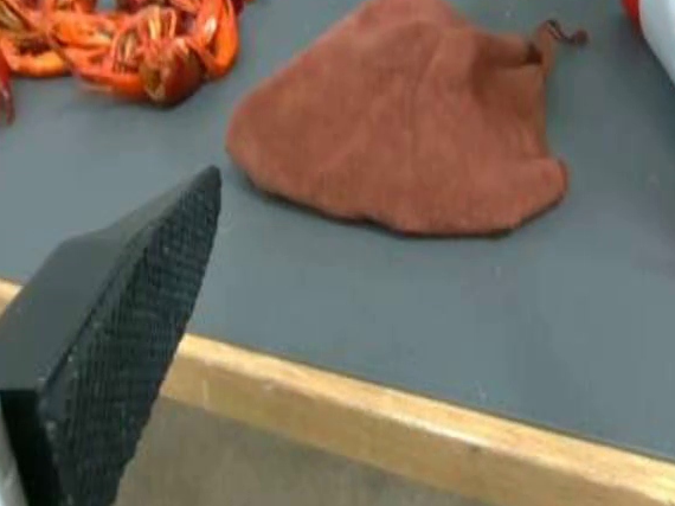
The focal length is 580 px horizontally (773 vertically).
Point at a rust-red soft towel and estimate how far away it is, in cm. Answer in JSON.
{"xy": [405, 125], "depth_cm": 26.8}
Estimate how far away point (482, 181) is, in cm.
25.3
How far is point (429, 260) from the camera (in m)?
0.25
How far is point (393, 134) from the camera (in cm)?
26.4
